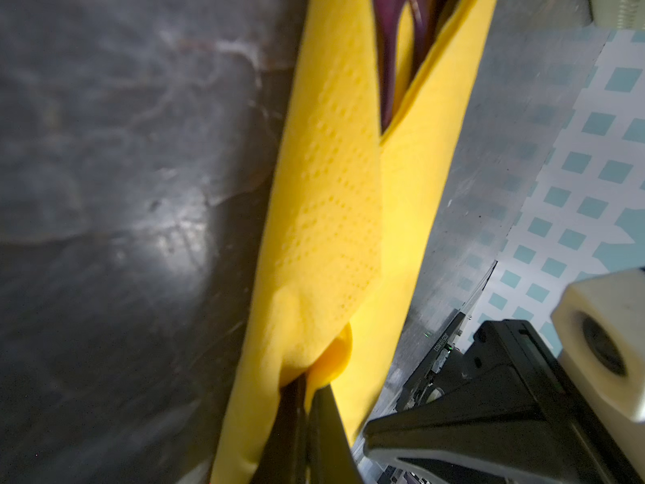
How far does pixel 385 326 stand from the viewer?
11.5cm

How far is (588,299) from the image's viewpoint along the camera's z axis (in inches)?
3.61

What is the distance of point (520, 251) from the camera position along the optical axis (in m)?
0.59

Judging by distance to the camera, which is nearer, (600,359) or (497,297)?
(600,359)

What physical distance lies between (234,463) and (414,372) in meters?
0.34

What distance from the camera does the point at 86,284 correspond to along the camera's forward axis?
0.120 feet

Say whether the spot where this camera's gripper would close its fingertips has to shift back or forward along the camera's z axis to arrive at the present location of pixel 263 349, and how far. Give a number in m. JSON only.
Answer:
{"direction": "back", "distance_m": 0.031}

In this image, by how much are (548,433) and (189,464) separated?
143 millimetres

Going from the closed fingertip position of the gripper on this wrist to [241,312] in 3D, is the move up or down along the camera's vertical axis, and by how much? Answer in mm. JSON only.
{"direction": "up", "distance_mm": 32}

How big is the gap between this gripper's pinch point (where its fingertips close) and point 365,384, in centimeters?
4.1

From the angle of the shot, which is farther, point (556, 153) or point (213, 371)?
point (556, 153)

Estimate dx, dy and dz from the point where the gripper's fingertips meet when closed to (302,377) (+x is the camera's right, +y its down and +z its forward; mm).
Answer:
(1, -11, -16)

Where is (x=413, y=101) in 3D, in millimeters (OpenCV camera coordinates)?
(21, -31, 64)

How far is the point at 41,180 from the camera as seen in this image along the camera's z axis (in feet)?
0.09

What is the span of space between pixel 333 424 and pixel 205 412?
0.109ft

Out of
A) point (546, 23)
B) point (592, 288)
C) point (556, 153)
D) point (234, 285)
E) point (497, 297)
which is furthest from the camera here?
point (497, 297)

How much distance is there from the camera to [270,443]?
0.211ft

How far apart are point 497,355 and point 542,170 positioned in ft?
1.69

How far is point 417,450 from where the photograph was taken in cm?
13.1

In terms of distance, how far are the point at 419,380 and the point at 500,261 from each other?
38.7cm

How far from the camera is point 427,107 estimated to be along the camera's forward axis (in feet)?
0.22

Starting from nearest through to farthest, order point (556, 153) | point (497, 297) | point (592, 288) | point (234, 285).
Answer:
point (234, 285) → point (592, 288) → point (556, 153) → point (497, 297)

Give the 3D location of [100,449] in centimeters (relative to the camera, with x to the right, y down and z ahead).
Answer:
(-4.3, 3.7, 5.0)

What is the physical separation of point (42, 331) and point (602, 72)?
0.69 meters

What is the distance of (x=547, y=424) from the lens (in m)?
0.13

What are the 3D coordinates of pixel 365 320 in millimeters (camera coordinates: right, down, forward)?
(15, 26, 99)

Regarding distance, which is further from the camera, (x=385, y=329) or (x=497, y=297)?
(x=497, y=297)
